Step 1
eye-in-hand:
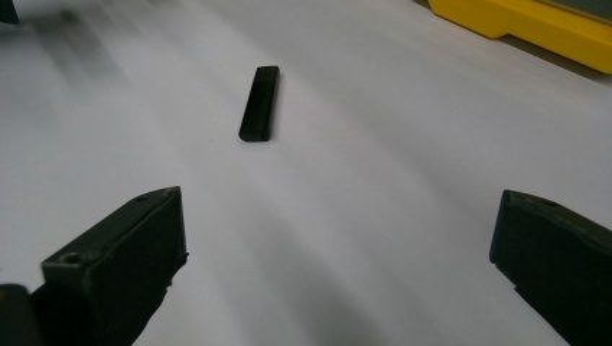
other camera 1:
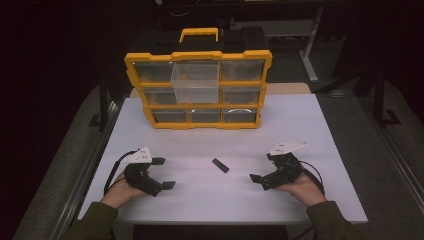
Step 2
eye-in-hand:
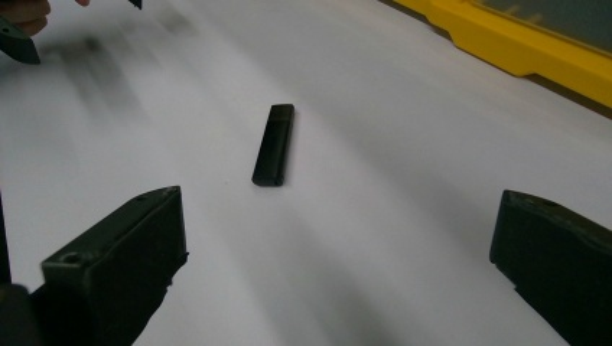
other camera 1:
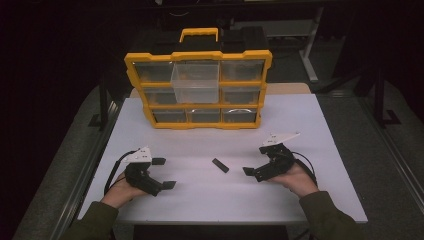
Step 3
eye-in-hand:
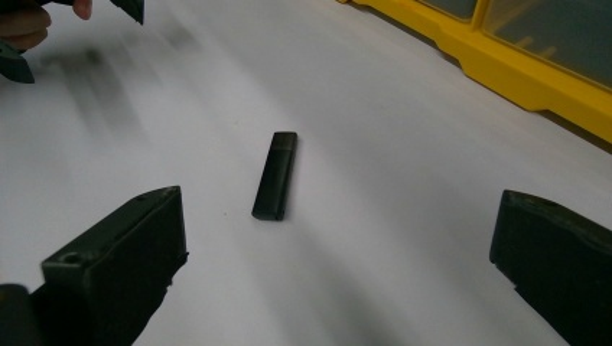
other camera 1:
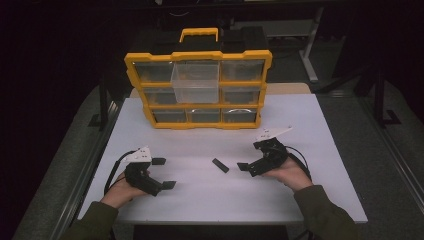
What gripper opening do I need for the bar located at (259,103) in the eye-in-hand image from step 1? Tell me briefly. roughly 1.8 cm
